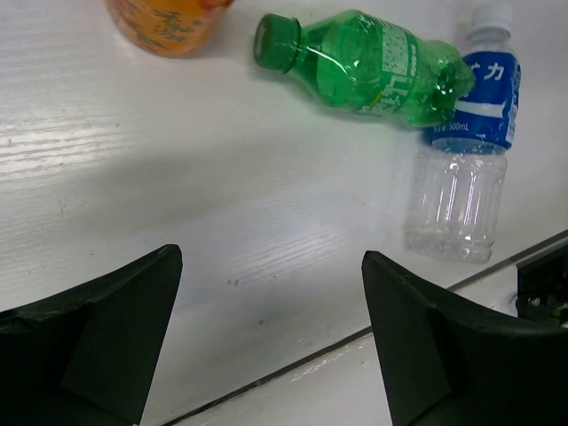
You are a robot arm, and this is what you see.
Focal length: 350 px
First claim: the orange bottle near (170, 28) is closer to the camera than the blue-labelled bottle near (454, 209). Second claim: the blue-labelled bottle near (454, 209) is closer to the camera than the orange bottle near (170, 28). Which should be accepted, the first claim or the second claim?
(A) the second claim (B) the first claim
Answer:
(B) the first claim
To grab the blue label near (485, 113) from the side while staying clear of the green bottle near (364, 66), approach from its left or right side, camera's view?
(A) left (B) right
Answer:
(B) right
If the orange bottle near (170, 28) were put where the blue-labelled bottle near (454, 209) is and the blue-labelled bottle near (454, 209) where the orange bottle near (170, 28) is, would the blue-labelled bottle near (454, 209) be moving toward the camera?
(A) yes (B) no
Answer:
(A) yes
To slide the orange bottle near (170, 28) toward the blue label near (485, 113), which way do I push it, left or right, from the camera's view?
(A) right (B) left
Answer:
(A) right
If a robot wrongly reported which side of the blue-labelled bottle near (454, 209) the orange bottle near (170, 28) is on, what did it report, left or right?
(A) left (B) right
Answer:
(B) right
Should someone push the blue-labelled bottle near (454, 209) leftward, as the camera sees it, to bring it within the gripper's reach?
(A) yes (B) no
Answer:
(A) yes
